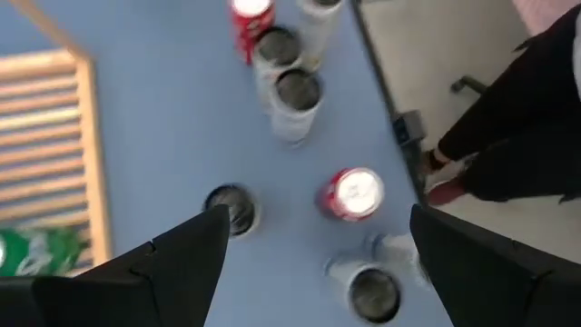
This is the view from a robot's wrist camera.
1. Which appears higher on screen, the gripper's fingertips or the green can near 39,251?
the gripper's fingertips
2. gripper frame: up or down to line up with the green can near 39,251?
down
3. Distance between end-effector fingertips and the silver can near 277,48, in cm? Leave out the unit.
27.4
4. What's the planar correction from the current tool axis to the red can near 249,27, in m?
0.071 to the left / 0.097 up
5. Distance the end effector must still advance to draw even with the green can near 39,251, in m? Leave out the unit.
0.179
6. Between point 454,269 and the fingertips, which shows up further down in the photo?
point 454,269
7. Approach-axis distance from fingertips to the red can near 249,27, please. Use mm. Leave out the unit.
341
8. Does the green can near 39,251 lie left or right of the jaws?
left
